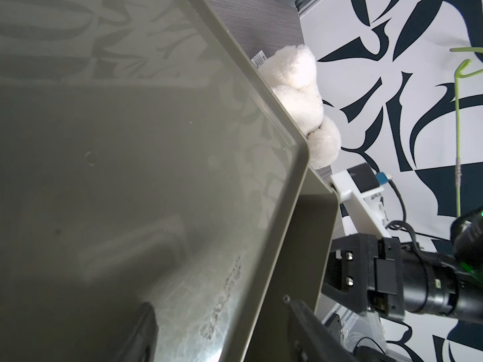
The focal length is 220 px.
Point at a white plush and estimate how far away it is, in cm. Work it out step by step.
Position in the image: (289, 70)
Edges: (279, 50), (336, 157)
Size in pixels = √((336 − 279)² + (157 − 50)²) = 121 px
Real size ≈ 20.8 cm
Distance = focal length × real size / size in pixels = 220 × 20.8 / 121 = 37.8 cm
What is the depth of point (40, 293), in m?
0.076
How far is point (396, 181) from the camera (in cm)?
57.4
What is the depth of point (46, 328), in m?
0.076
